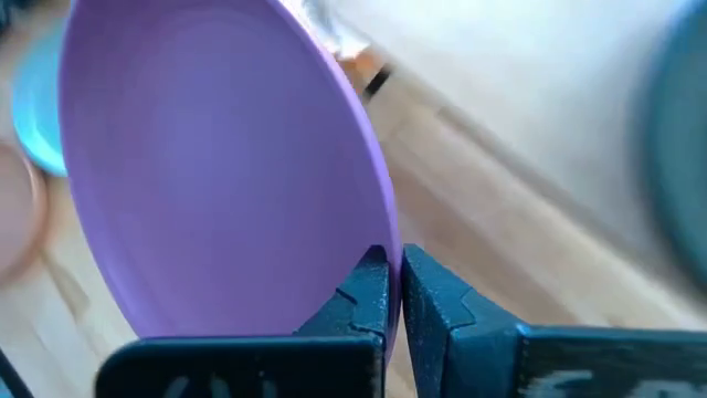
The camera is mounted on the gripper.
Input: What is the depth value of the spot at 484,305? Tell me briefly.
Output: Maybe 2.6 in.
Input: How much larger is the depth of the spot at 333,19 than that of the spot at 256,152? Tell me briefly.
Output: About 9.6 in further away.
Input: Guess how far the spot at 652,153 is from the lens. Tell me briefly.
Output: About 12.0 in.
